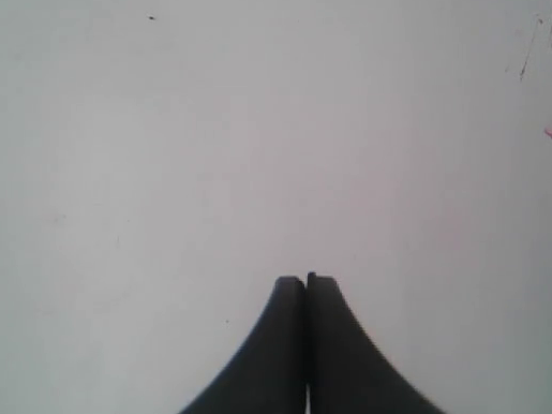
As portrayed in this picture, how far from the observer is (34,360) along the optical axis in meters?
0.260

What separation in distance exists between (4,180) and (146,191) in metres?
0.067

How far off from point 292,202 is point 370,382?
0.621ft

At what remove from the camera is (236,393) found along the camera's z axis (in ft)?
0.247

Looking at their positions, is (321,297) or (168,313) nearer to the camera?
(321,297)

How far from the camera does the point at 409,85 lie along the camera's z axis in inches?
10.51

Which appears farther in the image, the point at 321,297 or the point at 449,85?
the point at 449,85

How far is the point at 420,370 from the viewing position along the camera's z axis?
0.262m

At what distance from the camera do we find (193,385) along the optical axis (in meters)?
0.261

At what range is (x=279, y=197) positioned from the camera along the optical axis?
0.264m

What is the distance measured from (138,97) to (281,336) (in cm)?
20.3

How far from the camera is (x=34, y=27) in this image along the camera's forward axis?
0.266m

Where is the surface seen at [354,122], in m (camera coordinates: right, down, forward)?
(0.040, -0.043, 0.266)

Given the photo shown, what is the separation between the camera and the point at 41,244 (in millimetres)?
262

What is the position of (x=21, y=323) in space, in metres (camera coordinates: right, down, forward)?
(-0.120, 0.054, 0.261)

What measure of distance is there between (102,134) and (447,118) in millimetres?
174

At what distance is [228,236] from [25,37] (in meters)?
0.142

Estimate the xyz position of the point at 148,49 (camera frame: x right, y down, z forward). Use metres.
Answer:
(-0.064, -0.079, 0.266)

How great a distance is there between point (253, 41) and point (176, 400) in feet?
0.589

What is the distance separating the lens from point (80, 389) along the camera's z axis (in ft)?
0.853

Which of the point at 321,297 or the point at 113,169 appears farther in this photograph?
the point at 113,169
